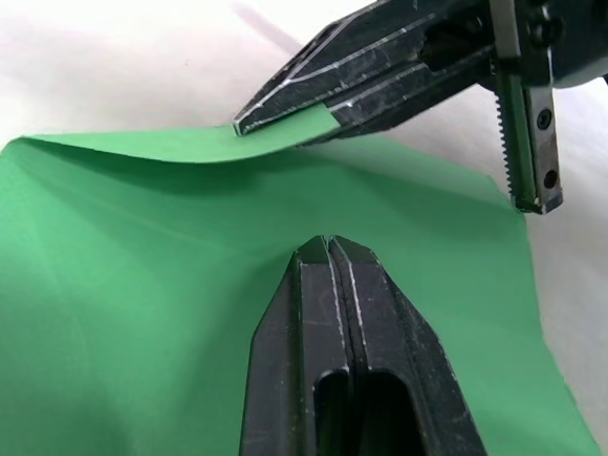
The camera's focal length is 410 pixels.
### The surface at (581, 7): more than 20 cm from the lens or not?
No

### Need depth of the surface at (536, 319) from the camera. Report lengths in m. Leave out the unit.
0.125

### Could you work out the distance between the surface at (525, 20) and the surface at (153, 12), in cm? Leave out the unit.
12.6

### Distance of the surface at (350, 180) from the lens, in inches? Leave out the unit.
5.0

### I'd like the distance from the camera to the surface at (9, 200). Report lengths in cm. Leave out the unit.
8.5

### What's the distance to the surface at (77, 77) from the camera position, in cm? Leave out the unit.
11.5

